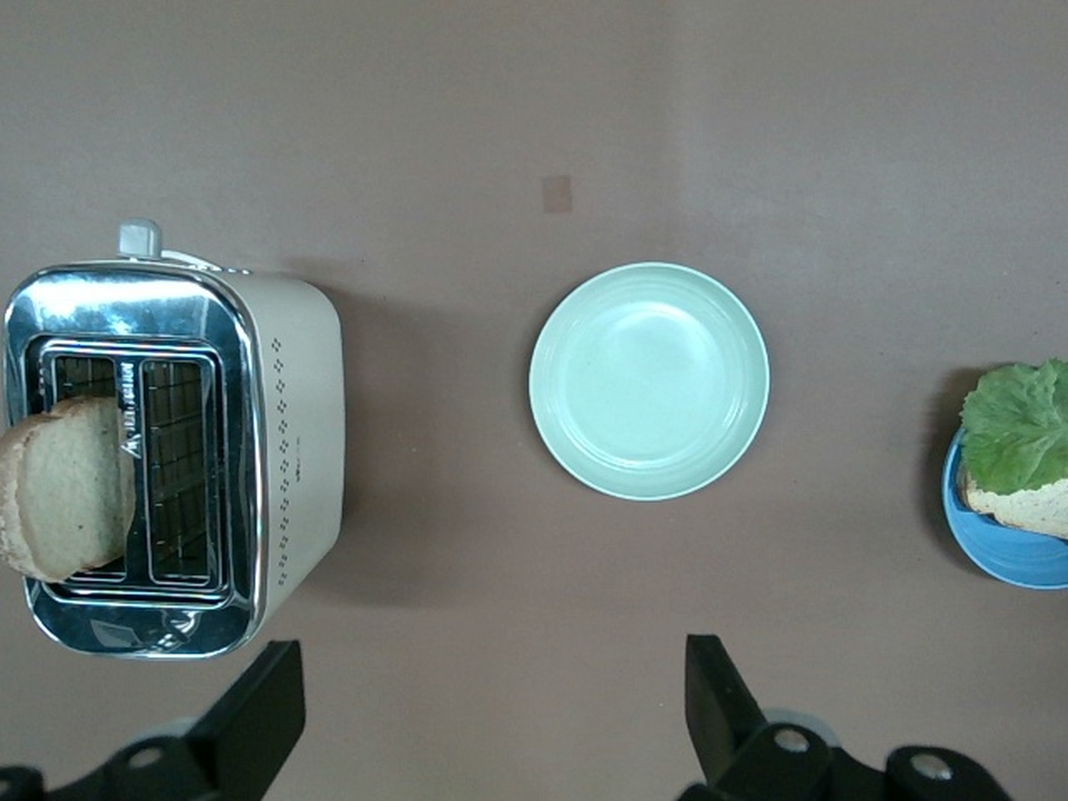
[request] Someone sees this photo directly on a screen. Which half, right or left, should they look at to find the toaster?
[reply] left
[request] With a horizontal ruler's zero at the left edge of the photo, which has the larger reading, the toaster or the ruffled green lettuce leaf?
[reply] the ruffled green lettuce leaf
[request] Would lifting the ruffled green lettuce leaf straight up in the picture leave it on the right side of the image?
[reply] yes
